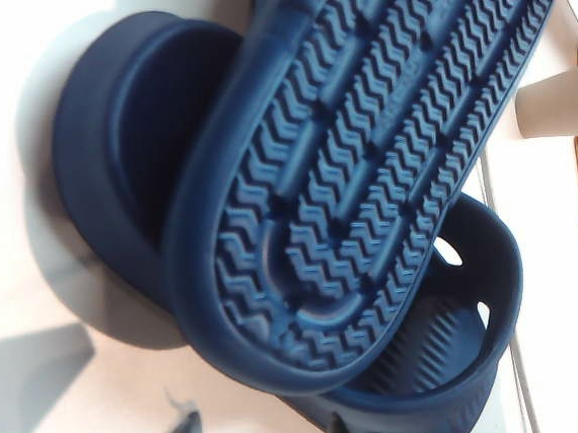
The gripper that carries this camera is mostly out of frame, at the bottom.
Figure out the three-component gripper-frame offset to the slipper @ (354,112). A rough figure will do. 2 centimetres to the right, 5 centimetres up, 7 centimetres forward.
